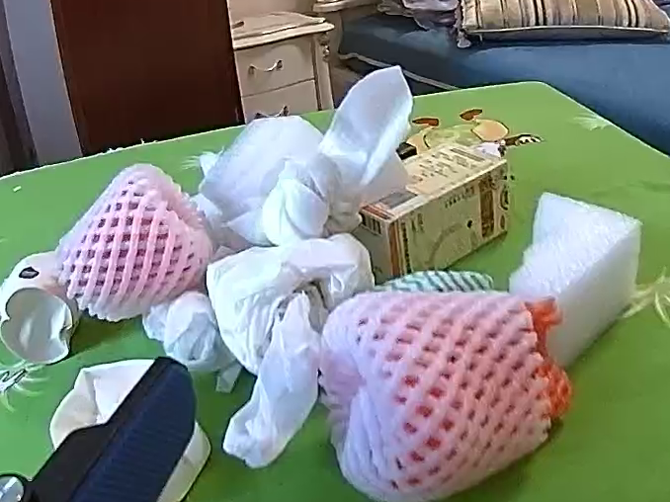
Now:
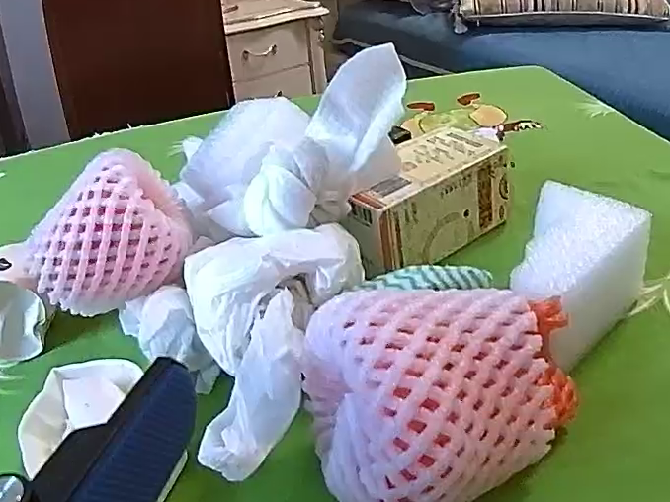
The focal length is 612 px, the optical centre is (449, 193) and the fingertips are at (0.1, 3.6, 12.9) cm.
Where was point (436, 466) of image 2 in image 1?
[442, 449]
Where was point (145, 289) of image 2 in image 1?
[170, 294]
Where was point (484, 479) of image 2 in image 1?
[486, 464]
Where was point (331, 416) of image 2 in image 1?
[345, 408]
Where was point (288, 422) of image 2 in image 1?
[306, 413]
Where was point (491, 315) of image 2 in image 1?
[491, 314]
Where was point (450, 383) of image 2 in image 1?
[454, 374]
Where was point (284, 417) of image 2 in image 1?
[302, 408]
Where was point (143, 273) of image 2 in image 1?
[168, 279]
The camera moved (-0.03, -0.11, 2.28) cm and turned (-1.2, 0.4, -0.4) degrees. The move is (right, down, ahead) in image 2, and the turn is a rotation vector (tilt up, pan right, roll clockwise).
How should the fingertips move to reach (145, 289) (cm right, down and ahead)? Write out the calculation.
Match in image 1: (170, 294)
Lens distortion: too large to triangulate
Depth by eye ≈ 27.0 cm
Right of the camera ≈ -14.9 cm
Down from the camera ≈ 4.7 cm
Offset = (right, down, depth) - fingertips = (-14.9, 4.7, 27.0) - (0.1, 3.6, 12.9) = (-15.0, 1.1, 14.1) cm
If I closed now, would that point be between the fingertips? no
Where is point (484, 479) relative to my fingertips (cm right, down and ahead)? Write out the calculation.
Match in image 1: (486, 464)
Lens distortion: too large to triangulate
Depth by eye ≈ 19.2 cm
Right of the camera ≈ 1.2 cm
Down from the camera ≈ 9.8 cm
Offset = (right, down, depth) - fingertips = (1.2, 9.8, 19.2) - (0.1, 3.6, 12.9) = (1.1, 6.2, 6.3) cm
If I closed now, would that point be between the fingertips? no
